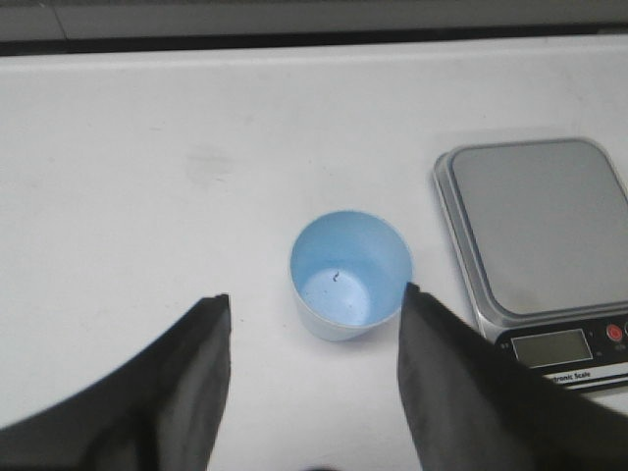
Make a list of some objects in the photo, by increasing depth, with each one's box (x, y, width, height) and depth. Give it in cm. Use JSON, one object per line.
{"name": "silver digital scale", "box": [435, 138, 193, 252], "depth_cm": 35.9}
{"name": "light blue cup", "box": [290, 211, 122, 129], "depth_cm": 37.0}

